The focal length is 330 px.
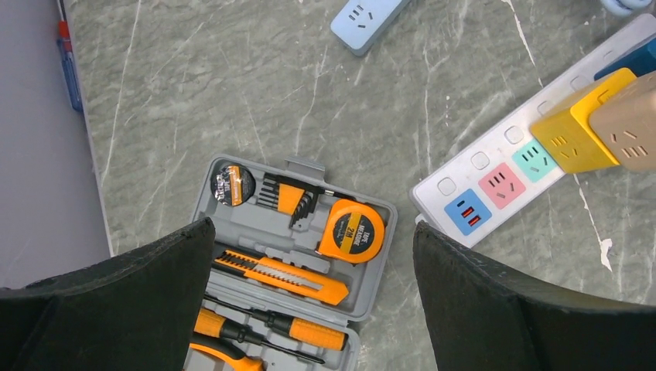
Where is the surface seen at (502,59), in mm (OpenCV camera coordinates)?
(194, -142, 366)

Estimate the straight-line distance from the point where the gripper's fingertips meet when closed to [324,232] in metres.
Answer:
0.185

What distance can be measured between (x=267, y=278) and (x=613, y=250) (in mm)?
351

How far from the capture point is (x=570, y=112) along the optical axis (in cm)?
26.2

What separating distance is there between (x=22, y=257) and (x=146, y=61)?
0.241 metres

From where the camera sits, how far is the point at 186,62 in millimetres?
390

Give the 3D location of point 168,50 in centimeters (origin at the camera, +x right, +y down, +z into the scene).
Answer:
(-18.9, -16.3, 39.3)

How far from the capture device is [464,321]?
93 millimetres

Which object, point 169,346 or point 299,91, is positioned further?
point 299,91

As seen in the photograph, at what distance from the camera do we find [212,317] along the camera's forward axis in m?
0.334

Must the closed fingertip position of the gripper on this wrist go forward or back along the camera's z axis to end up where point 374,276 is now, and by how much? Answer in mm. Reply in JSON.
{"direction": "forward", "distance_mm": 179}

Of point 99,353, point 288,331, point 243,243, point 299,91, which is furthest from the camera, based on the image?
point 299,91

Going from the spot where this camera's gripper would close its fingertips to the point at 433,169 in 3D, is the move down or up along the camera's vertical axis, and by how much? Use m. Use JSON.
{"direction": "up", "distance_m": 0.037}

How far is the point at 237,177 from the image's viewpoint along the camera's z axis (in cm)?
35.0

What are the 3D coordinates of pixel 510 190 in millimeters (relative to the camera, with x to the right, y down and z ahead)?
(177, 3, 319)

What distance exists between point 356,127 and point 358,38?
94mm

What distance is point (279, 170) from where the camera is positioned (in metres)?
0.343

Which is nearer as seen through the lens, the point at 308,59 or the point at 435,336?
the point at 435,336

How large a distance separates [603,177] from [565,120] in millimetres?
126

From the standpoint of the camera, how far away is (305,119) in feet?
1.222

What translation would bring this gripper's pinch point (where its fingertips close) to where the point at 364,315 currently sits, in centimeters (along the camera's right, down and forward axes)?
(4.2, 10.6, 17.2)

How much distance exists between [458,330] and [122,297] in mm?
91

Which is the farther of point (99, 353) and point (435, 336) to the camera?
point (435, 336)

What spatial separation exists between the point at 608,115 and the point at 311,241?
10.40 inches

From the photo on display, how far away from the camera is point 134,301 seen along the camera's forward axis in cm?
8.6

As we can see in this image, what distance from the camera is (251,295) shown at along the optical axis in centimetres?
33.2

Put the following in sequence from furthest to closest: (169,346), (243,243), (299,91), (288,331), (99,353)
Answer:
1. (299,91)
2. (243,243)
3. (288,331)
4. (169,346)
5. (99,353)
